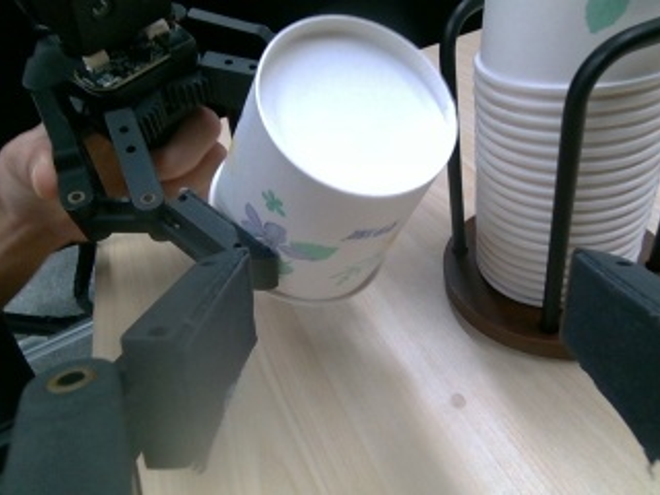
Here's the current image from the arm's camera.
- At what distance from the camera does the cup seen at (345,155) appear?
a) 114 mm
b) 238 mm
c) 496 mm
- a
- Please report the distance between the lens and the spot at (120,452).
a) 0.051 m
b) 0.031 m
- a
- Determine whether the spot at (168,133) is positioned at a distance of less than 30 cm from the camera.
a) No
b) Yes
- b
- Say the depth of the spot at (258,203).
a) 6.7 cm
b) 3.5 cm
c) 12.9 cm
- c
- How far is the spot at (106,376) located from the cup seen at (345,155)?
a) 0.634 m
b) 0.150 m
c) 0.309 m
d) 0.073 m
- d
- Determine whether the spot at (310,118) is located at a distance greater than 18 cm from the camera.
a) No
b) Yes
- a
